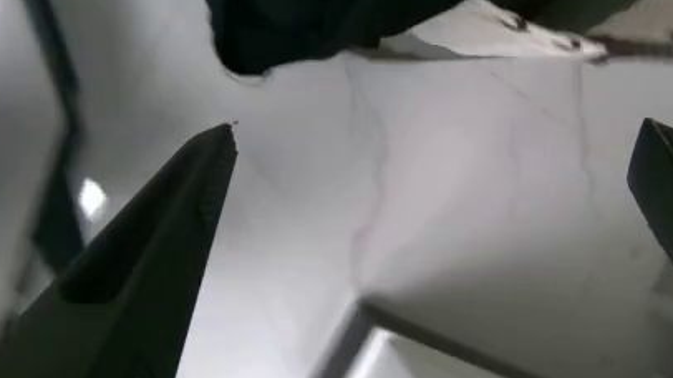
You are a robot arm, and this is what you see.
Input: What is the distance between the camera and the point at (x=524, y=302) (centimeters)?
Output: 91.6 centimeters
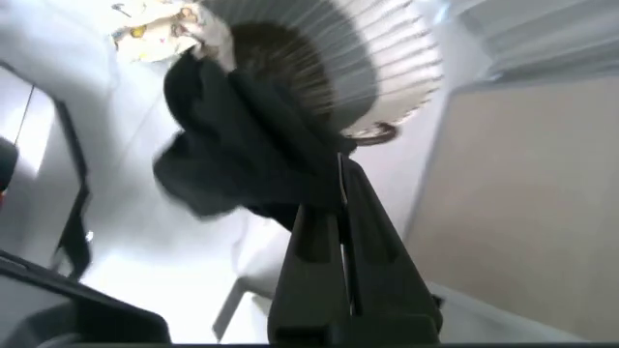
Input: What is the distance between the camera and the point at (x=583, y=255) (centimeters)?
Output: 79.8 centimeters
